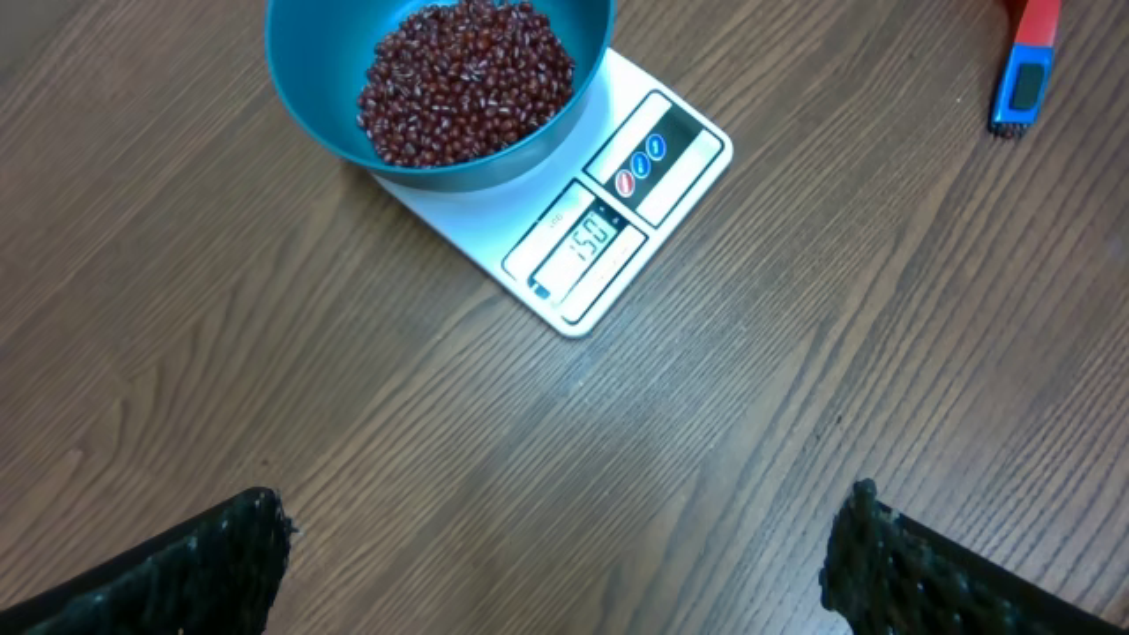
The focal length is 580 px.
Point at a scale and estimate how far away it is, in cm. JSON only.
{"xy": [561, 231], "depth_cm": 32.6}
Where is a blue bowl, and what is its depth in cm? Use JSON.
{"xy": [323, 32], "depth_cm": 29.9}
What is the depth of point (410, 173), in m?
0.25
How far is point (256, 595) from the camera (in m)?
0.09
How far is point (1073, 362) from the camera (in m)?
0.31
